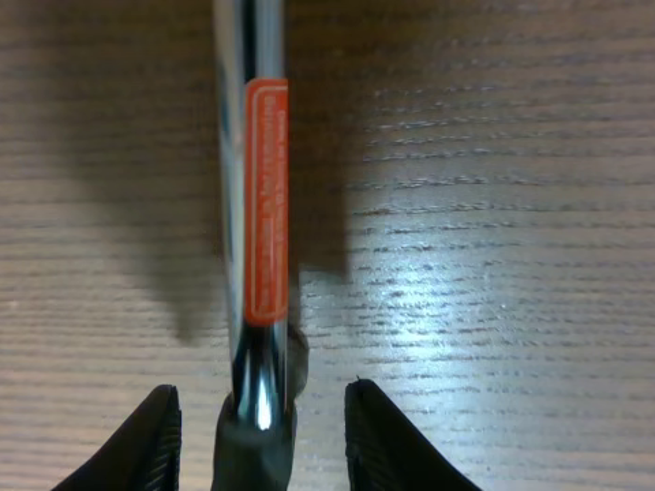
Measure how far the silver shaft @ <250, 19> is from the gripper's fingertips. I need it in cm. Number only.
7.4

What move in the plane at right angles to the fingers makes the tool tip face the orange label @ <268, 89> head-on, in cm? Number only. Count right and up as positive.
[0.0, 6.5]

